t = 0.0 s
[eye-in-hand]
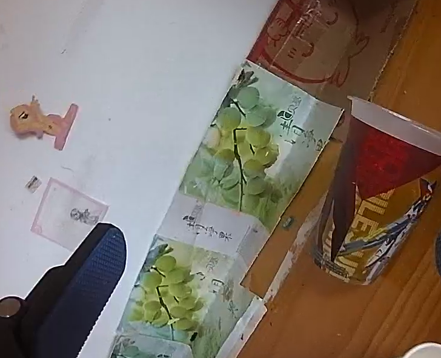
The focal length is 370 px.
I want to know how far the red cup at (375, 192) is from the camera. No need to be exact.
~21 cm.

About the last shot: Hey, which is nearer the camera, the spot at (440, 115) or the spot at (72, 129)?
The spot at (440, 115).

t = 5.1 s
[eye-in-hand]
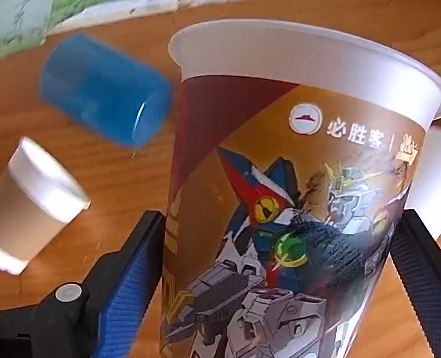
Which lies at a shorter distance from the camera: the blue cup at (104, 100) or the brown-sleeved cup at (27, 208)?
The brown-sleeved cup.

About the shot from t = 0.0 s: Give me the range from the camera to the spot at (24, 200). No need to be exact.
~36 cm.

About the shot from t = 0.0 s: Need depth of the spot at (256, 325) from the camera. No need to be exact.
~37 cm.

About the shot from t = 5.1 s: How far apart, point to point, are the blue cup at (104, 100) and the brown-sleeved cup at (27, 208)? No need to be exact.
~10 cm.

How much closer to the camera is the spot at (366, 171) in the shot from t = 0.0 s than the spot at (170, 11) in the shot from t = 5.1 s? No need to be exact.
16 cm.

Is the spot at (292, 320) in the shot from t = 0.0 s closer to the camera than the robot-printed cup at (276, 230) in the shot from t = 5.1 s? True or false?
False.

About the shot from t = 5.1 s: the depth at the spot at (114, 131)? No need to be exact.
~28 cm.

